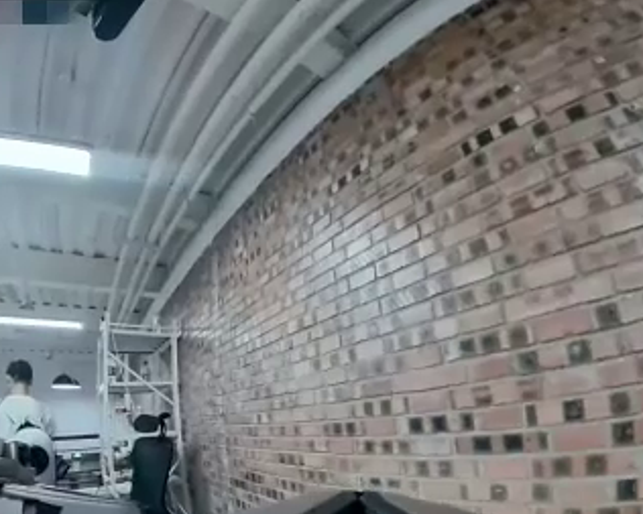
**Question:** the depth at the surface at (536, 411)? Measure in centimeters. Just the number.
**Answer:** 50

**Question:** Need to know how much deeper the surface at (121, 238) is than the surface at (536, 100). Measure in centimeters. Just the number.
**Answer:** 242

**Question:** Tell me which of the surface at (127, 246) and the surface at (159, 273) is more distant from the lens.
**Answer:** surface at (159, 273)

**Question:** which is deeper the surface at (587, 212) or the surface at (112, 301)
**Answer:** surface at (112, 301)

